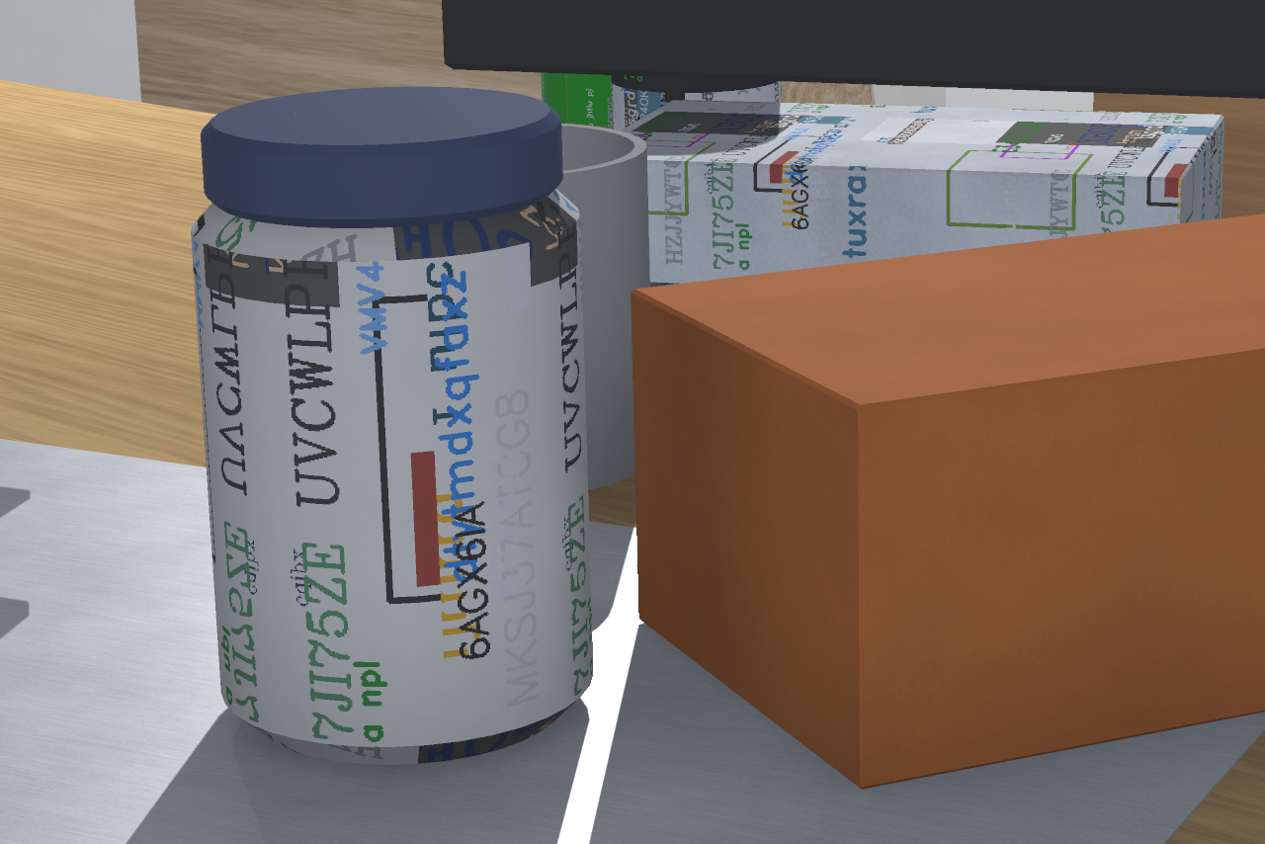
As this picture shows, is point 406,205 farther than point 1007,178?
No

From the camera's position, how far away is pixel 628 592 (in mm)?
655

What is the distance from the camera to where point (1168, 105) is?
2675 mm

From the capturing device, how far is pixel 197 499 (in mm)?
730

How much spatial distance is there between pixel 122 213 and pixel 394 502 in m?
0.554

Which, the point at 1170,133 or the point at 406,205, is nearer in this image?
the point at 406,205

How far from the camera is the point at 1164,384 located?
54.9 cm

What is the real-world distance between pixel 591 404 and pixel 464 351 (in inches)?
7.38

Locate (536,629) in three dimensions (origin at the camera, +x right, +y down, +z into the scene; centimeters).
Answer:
(-1.8, 3.9, 56.1)

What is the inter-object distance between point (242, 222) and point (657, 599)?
13.3 centimetres

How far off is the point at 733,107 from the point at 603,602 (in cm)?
28.1

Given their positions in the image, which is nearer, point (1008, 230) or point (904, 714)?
point (904, 714)

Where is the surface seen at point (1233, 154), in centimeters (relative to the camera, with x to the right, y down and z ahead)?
(53.0, -23.6, 263.9)

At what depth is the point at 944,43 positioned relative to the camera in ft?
1.386

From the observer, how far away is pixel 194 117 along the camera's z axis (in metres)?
1.265

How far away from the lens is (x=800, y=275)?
0.624 meters

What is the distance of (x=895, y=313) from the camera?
59.0 centimetres

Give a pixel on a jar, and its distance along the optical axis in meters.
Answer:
(394, 420), 0.538 meters
